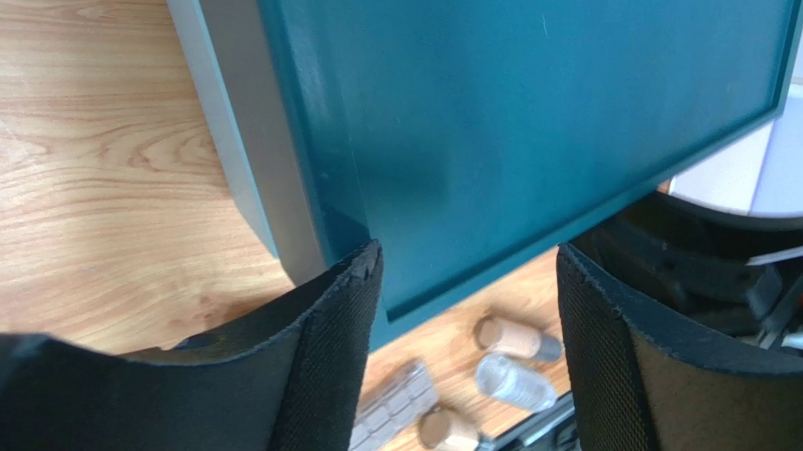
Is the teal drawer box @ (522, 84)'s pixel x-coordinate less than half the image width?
no
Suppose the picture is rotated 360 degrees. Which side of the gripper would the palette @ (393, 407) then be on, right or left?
left
